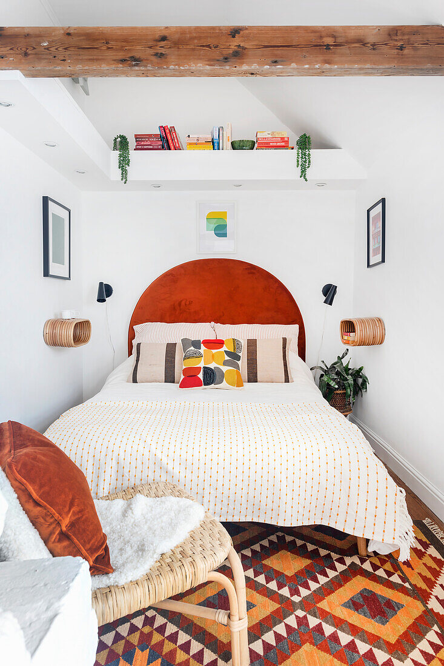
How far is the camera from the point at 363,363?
352 cm

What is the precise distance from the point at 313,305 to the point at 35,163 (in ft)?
8.27

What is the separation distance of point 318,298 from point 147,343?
5.38 ft

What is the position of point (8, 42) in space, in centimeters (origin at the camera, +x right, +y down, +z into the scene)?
(-95, -129, 182)

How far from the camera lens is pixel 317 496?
1.80 m

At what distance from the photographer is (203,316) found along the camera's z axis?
12.4 feet

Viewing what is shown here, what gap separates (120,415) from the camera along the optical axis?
2172 millimetres

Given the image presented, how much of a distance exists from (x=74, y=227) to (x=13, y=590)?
11.4ft

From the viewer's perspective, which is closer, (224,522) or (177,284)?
(224,522)

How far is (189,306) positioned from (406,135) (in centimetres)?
214

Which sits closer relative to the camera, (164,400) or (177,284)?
(164,400)

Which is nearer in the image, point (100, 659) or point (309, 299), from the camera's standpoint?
point (100, 659)

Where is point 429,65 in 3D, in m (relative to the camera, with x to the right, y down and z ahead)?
(0.93, -1.19, 1.82)

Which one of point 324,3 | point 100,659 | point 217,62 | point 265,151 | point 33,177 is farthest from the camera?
point 265,151

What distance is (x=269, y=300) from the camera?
3.77 m

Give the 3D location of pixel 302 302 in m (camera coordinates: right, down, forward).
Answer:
(0.75, -0.28, 3.79)

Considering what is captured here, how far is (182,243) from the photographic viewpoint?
3.79m

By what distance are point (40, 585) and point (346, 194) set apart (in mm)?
3829

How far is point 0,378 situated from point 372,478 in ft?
6.79

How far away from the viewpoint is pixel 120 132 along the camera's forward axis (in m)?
3.73

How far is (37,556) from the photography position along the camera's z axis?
925 millimetres

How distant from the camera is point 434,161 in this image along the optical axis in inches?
89.7

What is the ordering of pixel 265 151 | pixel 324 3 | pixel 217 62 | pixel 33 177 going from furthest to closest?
pixel 265 151, pixel 33 177, pixel 324 3, pixel 217 62
